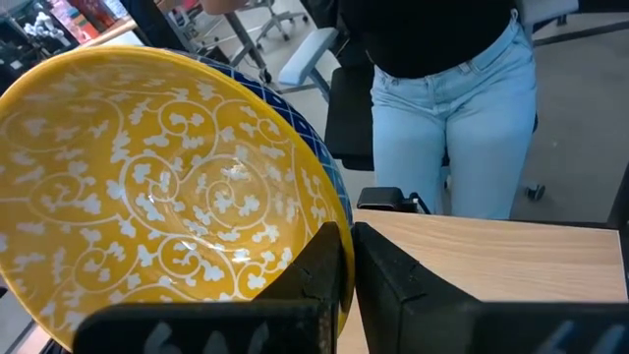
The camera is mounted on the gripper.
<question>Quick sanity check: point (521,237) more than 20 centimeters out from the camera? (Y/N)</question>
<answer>Y.</answer>
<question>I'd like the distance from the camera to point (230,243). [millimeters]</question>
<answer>146 millimeters.</answer>
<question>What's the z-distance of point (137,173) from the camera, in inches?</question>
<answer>5.4 inches.</answer>
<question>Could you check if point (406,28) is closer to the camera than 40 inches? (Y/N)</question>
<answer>Y.</answer>
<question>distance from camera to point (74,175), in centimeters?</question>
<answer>12.1 centimeters.</answer>
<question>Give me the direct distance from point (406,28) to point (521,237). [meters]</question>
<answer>0.493 meters.</answer>
